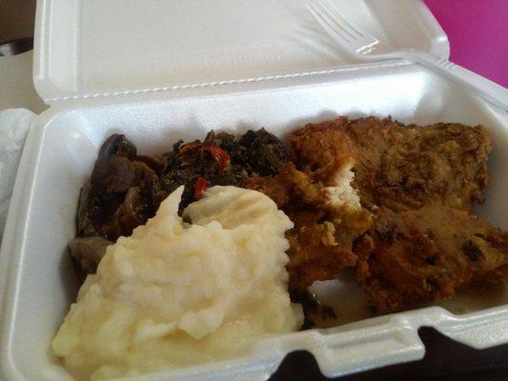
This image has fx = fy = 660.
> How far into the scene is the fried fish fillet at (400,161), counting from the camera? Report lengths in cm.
Estimated at 35.5 centimeters.
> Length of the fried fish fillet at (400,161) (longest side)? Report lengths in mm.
105 millimeters.
